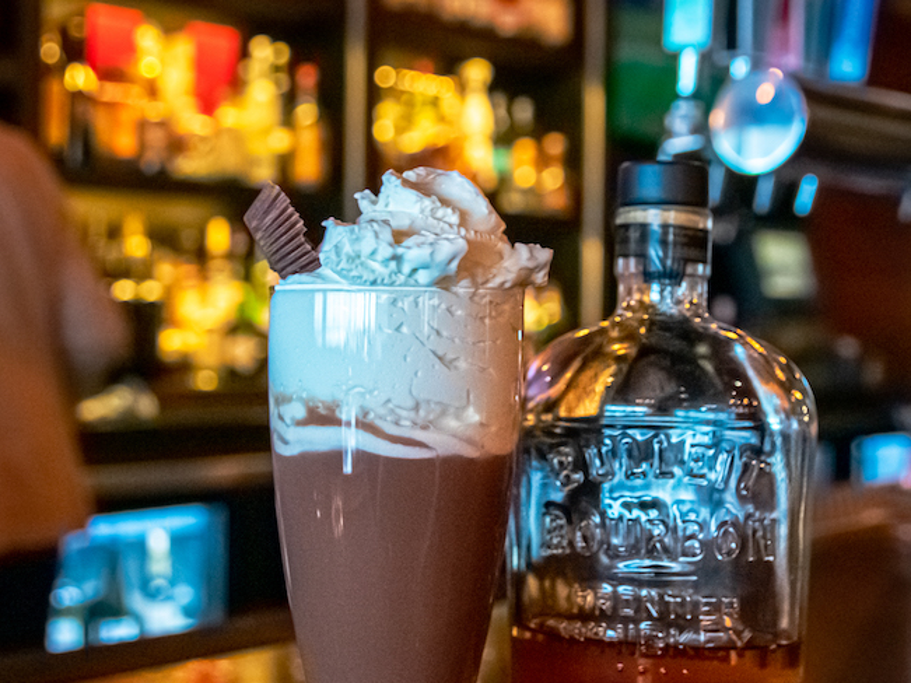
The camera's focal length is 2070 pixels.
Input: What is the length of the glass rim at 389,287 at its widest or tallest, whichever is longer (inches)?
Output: 3.4
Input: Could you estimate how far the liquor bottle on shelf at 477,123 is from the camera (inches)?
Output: 148.5
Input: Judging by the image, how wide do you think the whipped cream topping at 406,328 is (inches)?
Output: 3.3
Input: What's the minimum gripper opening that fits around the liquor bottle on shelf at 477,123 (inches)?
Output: 2.5
